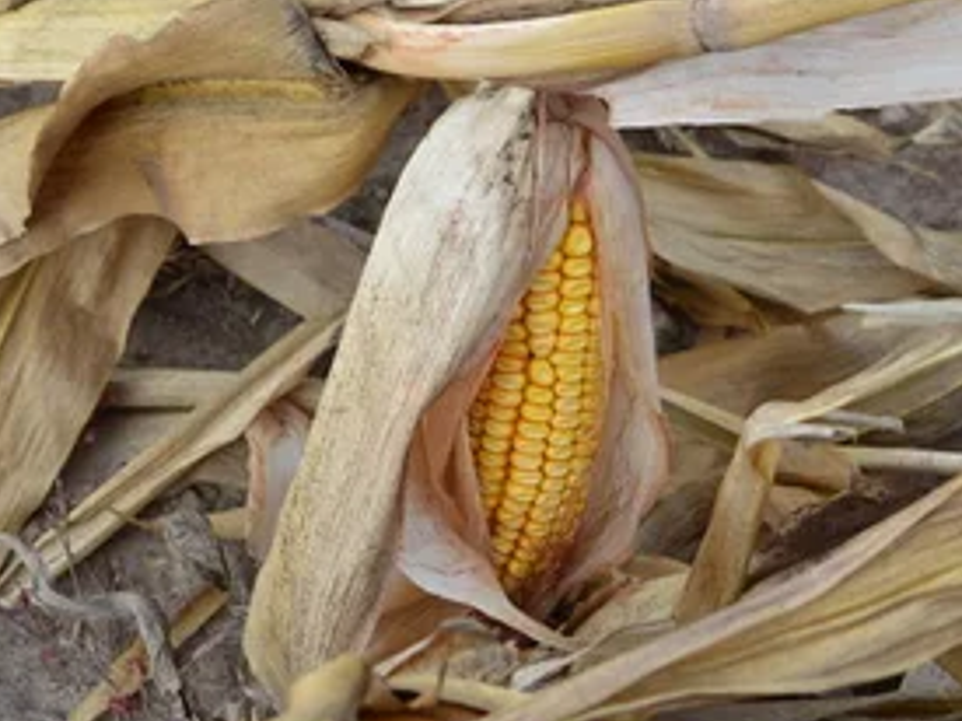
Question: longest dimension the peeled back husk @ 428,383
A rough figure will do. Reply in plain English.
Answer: At full length, the peeled back husk @ 428,383 measures close to 9 inches.

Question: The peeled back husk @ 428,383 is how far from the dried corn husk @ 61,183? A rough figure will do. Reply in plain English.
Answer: The distance of the dried corn husk @ 61,183 from the peeled back husk @ 428,383 is about 8 inches.

